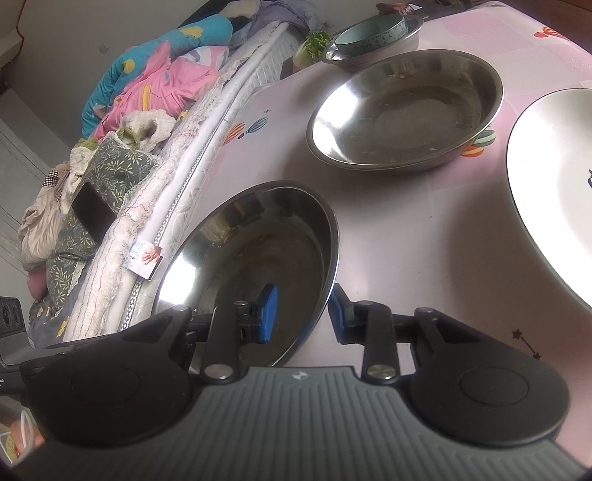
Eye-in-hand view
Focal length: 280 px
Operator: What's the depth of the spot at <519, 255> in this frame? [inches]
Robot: Somewhere near 5.1 in.
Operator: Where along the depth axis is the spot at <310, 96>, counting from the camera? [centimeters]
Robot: Approximately 41.0 cm.
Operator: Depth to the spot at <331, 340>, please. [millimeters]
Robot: Its depth is about 168 mm.
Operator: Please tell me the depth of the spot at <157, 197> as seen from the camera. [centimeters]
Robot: The depth is 47.2 cm.
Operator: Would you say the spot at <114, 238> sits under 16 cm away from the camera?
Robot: No
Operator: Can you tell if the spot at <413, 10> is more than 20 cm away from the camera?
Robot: Yes
